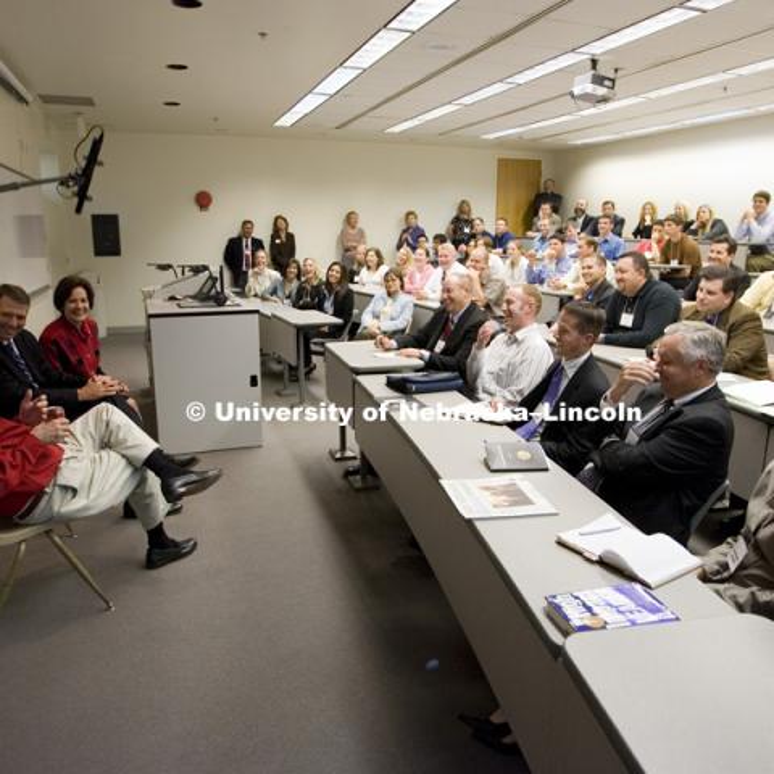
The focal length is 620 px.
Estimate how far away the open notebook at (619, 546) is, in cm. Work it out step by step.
Edges: (556, 538), (699, 565)
Real size across the view ≈ 34.2 cm
Apparent size = √((699 - 556)² + (565 - 538)²) = 146 px
Distance from the camera = focal length · real size / apparent size = 620 · 34.2 / 146 = 145.2 cm
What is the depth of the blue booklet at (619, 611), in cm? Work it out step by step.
Edges: (546, 615), (660, 600)
Real size across the view ≈ 22.8 cm
Apparent size = √((660 - 546)² + (615 - 600)²) = 115 px
Distance from the camera = focal length · real size / apparent size = 620 · 22.8 / 115 = 122.9 cm
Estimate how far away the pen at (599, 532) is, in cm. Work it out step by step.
Edges: (578, 534), (619, 529)
Real size across the view ≈ 10.2 cm
Apparent size = √((619 - 578)² + (534 - 529)²) = 41 px
Distance from the camera = focal length · real size / apparent size = 620 · 10.2 / 41 = 154.2 cm
